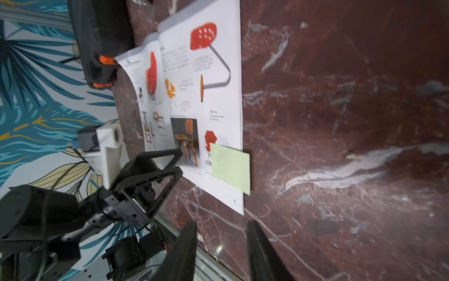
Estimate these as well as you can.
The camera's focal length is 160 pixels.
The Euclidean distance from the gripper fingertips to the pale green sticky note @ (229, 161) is 13 cm.
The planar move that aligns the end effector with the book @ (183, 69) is 6 cm left and 7 cm up.
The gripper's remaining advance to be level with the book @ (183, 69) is 21 cm.
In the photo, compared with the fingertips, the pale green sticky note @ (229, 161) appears higher.
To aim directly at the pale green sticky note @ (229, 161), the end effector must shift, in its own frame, down.
